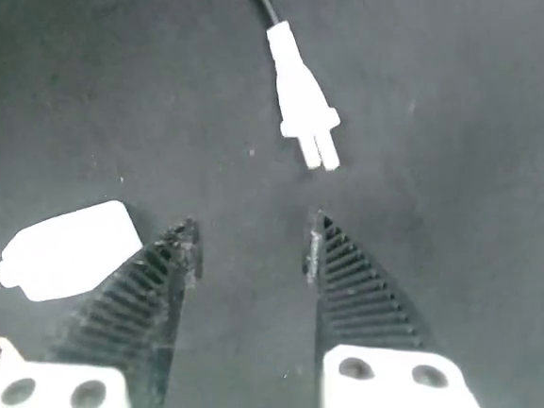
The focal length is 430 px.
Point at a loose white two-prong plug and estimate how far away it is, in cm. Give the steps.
Position in the image: (304, 110)
Opposite edges: (270, 52), (334, 169)
Apparent span = sqrt((334 - 270)**2 + (169 - 52)**2) = 133 px
Actual span ~ 5.5 cm
Distance from the camera = focal length * actual span / apparent span = 430 * 5.5 / 133 = 17.8 cm
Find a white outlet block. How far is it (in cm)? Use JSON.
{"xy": [68, 249], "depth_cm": 18.8}
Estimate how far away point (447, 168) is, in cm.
18.6
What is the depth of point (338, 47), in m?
0.163
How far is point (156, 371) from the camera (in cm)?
8.8
